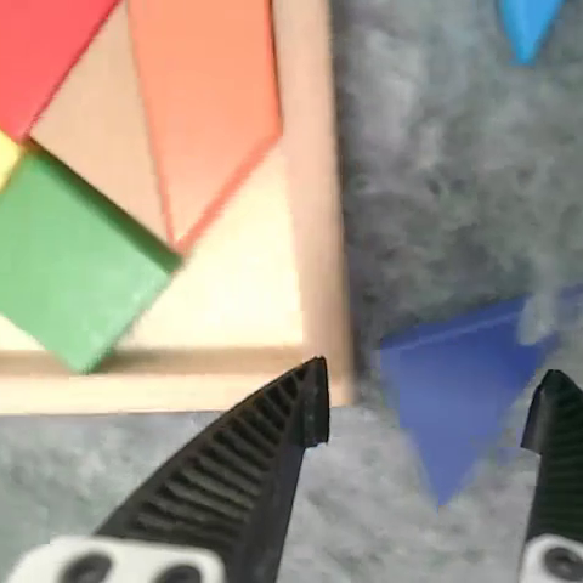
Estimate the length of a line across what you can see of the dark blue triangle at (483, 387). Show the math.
True size ≈ 3.7 cm
Edges: (402, 427), (545, 358)
Size in the image = sqrt((545 - 402)^2 + (427 - 358)^2) = 159 px
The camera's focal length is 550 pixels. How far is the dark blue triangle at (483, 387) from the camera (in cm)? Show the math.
Depth = focal length * true size / size in the image = 550 * 3.7 / 159 = 12.8 cm
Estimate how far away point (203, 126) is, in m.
0.109
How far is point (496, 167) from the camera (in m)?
0.118
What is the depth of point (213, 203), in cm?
11.5
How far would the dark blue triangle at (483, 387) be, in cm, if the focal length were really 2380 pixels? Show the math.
Depth = focal length * true size / size in the image = 2380 * 3.7 / 159 = 55.4 cm
